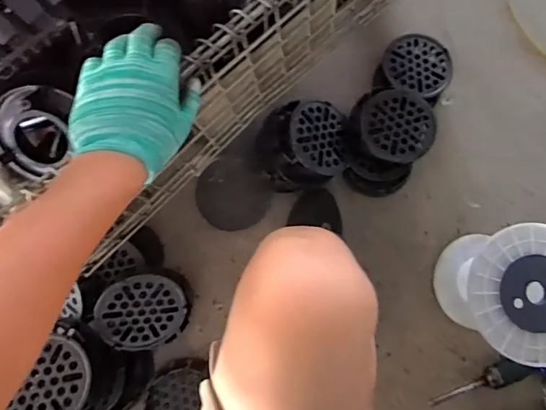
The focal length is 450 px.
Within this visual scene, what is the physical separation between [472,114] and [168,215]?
61.3cm

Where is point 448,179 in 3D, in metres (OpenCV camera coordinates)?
(0.343, -0.051, 0.854)

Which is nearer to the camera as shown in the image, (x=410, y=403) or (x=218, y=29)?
(x=218, y=29)

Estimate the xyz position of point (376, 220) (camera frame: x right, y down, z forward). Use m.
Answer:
(0.195, 0.029, 0.842)

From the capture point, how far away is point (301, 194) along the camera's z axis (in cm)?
82.8

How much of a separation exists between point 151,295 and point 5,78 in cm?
38.2

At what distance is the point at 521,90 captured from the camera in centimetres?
83.3

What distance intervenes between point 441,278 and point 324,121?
36.0 cm

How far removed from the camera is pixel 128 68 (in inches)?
17.32

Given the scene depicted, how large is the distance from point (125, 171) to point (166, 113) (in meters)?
0.069

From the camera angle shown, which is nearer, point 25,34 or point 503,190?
point 25,34

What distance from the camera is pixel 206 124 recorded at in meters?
0.615

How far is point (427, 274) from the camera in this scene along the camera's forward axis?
0.836m

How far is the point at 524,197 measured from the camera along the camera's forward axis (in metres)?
0.833

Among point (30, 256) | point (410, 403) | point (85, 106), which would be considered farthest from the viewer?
point (410, 403)

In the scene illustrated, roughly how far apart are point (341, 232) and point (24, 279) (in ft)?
1.835

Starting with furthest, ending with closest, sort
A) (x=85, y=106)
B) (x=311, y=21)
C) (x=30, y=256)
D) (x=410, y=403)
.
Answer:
(x=410, y=403), (x=311, y=21), (x=85, y=106), (x=30, y=256)

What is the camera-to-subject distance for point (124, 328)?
77.7cm

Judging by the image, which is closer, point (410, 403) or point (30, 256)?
point (30, 256)

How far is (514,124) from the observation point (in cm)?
83.5

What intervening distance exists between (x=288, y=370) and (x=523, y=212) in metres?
0.681

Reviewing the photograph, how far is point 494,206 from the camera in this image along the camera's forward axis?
2.760ft

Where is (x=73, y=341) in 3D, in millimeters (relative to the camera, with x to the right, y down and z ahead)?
(-289, 198, 728)
